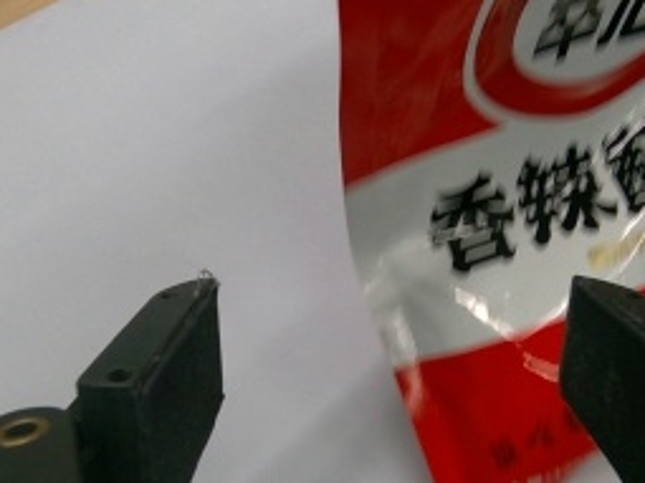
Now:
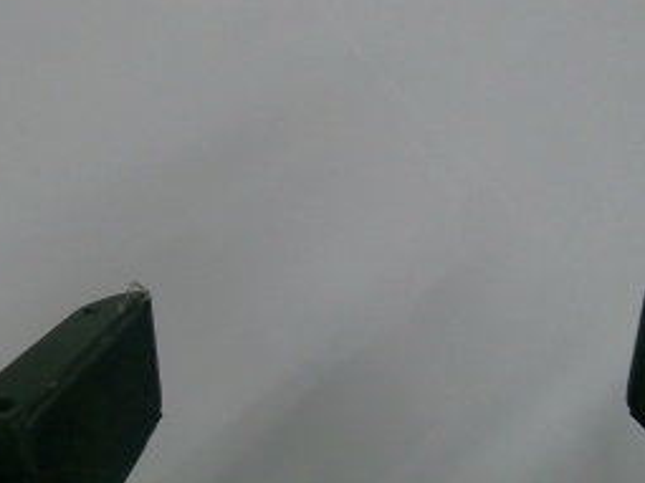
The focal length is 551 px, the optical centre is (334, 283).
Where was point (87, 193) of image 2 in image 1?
[65, 361]
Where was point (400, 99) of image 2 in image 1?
[324, 268]
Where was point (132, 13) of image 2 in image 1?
[100, 194]
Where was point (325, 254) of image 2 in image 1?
[265, 408]
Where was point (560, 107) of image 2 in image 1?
hidden
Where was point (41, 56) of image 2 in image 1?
[23, 235]
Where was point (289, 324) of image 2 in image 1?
[237, 473]
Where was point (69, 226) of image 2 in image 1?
[50, 392]
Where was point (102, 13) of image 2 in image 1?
[74, 194]
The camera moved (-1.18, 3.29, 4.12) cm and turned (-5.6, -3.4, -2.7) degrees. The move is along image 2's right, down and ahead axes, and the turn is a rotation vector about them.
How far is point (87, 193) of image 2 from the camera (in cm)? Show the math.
Same point in image 1: (65, 361)
Lens distortion: small
Corrected for the turn = (65, 361) rotated by (5.6, 3.4, 2.7) degrees = (104, 294)
Parallax in y = 294 - 193 = 101 px
Pixels from centre = 294 - 283 = 11 px
Depth = (focal length * move down - pixels from centre * move ahead) / parallax = (551 * 3.29 - 11 * 4.12) / 101 = (1812.79 - 45.32) / 101 = 1767.47 / 101 = 17.5 cm
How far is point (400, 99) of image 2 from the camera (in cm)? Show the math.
Same point in image 1: (324, 268)
Lens distortion: small
Corrected for the turn = (324, 268) rotated by (5.6, 3.4, 2.7) degrees = (359, 214)
Parallax in y = 214 - 99 = 115 px
Pixels from centre = 214 - 283 = -69 px
Depth = (focal length * move down - pixels from centre * move ahead) / parallax = (551 * 3.29 - (-69) * 4.12) / 115 = (1812.79 - (-284.28)) / 115 = 2097.07 / 115 = 18.2 cm
